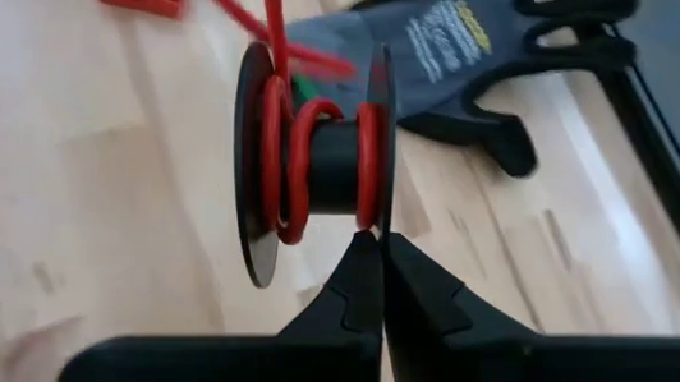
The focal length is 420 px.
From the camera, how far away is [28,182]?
0.19m

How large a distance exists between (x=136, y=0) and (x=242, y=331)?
0.18 meters

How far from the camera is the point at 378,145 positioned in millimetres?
105

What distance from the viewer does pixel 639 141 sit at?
0.31m

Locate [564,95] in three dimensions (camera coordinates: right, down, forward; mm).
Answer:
(165, -70, 303)

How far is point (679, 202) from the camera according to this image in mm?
301

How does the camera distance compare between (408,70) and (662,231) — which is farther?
(662,231)

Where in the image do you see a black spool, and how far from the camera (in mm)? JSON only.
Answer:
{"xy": [316, 156], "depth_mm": 108}

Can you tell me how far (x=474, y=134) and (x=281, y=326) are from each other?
0.15 metres

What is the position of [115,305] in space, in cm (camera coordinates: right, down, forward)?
(-10.2, 5.2, 18.8)

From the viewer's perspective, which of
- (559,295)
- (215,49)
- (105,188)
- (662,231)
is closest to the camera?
(105,188)

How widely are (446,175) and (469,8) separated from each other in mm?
103

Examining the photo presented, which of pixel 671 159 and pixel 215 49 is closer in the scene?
pixel 215 49

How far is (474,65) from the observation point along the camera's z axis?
25.1cm

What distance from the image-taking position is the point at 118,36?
220mm

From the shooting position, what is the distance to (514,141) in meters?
0.25

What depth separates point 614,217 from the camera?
0.29 metres

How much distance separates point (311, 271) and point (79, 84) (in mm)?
152
